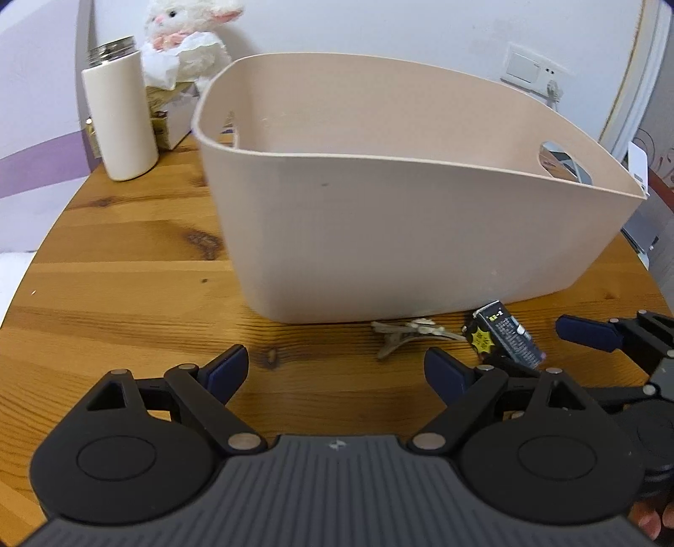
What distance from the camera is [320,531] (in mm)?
36

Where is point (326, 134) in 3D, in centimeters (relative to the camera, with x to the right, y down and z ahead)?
(-1.1, -13.2, 28.0)

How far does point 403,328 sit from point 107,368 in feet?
0.605

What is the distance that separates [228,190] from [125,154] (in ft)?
0.826

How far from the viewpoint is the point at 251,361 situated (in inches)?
6.67

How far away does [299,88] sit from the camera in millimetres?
240

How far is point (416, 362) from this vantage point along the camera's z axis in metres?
0.177

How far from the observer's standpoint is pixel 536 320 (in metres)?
0.205

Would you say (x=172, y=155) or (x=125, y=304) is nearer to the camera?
(x=125, y=304)

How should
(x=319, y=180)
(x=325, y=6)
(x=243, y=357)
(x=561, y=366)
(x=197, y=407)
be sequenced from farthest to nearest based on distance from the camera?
1. (x=325, y=6)
2. (x=561, y=366)
3. (x=243, y=357)
4. (x=319, y=180)
5. (x=197, y=407)

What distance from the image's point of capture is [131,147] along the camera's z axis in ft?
0.835

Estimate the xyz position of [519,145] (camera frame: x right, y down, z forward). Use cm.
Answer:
(19.6, -13.8, 27.8)

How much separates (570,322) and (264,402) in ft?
0.669

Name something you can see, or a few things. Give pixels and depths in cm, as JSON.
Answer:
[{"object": "white flask", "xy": [120, 113], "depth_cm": 22.2}, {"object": "beige bin", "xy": [379, 235], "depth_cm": 12.3}, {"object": "pale hair clip", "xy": [404, 334], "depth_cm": 17.6}]

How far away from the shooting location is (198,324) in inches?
7.12

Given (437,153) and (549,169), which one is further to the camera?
(549,169)

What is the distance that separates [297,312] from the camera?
0.169 meters

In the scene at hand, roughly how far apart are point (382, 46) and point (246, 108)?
37.5 centimetres
